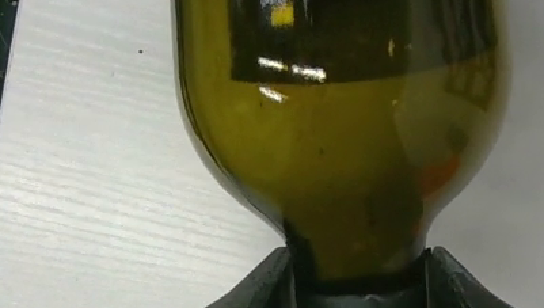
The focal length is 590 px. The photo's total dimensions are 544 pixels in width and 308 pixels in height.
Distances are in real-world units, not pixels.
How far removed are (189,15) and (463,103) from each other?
53mm

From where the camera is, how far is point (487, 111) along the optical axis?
4.29 inches

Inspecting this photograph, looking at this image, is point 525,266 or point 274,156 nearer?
point 274,156

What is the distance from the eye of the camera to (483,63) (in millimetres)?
106

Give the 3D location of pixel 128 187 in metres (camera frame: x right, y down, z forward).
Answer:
(-0.049, 0.012, 0.214)

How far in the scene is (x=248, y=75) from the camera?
0.106 metres

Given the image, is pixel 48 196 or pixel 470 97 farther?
pixel 48 196

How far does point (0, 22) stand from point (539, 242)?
20.6cm

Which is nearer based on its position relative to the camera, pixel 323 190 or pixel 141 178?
pixel 323 190

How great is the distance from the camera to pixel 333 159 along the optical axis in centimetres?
10.4

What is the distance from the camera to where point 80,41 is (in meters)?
0.215

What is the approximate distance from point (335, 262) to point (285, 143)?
26 millimetres

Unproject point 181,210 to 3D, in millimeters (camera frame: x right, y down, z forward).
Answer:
(-31, 20, 213)

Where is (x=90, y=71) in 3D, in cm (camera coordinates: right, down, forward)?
(-6.1, -2.8, 21.5)

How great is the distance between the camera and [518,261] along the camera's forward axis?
20.4cm

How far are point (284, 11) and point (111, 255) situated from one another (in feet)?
0.460

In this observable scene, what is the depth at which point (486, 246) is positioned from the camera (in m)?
0.204

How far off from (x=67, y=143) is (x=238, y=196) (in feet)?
0.374

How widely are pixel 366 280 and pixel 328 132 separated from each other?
0.102ft

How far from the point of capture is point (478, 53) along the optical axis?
0.105 metres

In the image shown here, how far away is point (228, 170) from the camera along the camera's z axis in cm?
11.6
